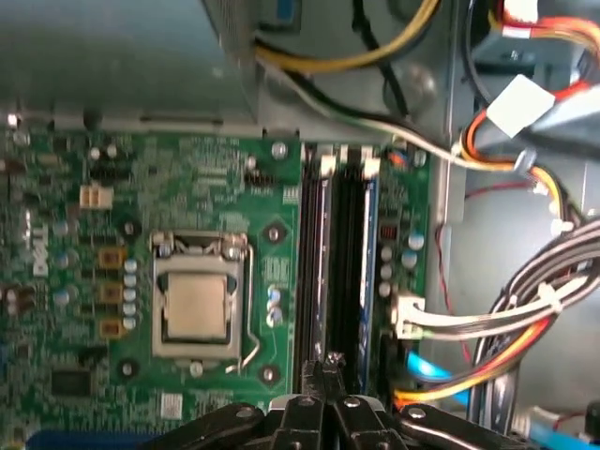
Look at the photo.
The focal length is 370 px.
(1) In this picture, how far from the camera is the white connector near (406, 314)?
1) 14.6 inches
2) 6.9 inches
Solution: 2
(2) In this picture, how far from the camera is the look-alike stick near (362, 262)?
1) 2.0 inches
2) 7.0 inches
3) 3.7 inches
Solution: 2
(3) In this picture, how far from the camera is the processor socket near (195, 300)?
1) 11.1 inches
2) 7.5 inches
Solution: 2
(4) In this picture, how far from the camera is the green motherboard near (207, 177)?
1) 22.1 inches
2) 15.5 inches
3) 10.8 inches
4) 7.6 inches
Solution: 4
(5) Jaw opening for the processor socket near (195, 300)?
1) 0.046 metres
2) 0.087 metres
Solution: 1
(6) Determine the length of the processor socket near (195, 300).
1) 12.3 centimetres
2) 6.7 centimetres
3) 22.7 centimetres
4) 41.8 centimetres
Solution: 2
